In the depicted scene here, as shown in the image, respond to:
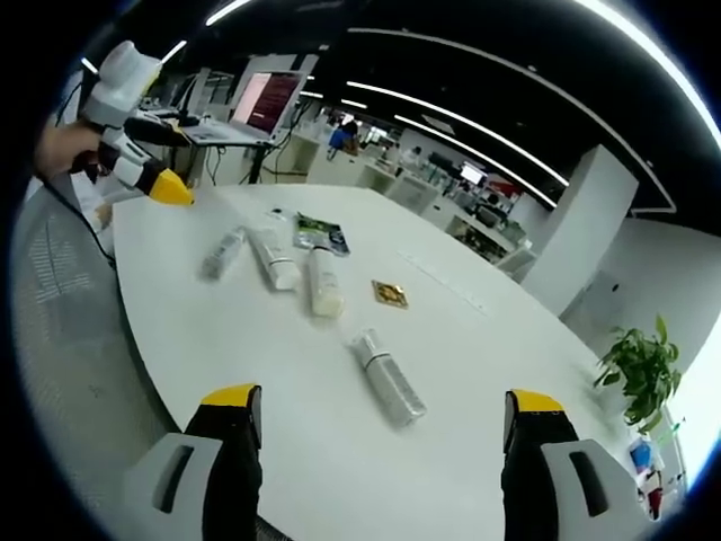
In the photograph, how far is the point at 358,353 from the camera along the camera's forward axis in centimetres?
28.5

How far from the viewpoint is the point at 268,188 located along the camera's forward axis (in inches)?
24.74

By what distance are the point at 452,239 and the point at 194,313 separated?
1060 mm

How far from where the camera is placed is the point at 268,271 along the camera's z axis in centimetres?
31.9

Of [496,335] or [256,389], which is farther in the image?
[496,335]

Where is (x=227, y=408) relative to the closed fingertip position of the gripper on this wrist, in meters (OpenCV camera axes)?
(-0.072, -0.003, -0.055)

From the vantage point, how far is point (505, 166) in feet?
15.360

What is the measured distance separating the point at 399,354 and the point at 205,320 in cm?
25.5

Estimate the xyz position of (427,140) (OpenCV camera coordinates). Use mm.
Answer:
(1346, -3639, 5282)

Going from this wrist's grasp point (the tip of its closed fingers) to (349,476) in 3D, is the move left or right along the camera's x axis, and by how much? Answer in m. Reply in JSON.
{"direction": "left", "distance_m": 0.034}

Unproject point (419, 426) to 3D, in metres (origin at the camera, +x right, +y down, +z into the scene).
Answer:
(0.051, 0.167, 0.233)

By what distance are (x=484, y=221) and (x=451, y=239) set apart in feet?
7.803

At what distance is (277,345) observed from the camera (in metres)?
0.245

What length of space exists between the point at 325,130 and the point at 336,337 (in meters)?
3.505

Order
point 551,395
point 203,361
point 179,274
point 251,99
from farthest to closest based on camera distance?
point 251,99 → point 551,395 → point 179,274 → point 203,361

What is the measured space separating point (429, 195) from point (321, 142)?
185.9 cm

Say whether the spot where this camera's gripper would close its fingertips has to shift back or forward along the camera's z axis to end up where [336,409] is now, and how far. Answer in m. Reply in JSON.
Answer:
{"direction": "forward", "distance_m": 0.087}

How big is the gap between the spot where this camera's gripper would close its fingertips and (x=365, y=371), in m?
0.155

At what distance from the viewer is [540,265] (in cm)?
234.7

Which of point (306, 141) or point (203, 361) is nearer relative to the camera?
point (203, 361)

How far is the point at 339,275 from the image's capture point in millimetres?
417

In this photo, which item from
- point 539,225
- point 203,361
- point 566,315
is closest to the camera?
point 203,361

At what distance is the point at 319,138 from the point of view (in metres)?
2.947

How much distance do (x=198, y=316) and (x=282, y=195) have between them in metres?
0.498

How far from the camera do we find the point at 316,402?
0.211m

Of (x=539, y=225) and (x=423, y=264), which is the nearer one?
(x=423, y=264)

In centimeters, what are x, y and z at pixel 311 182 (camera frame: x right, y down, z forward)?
(-88.2, -136.9, 300.6)
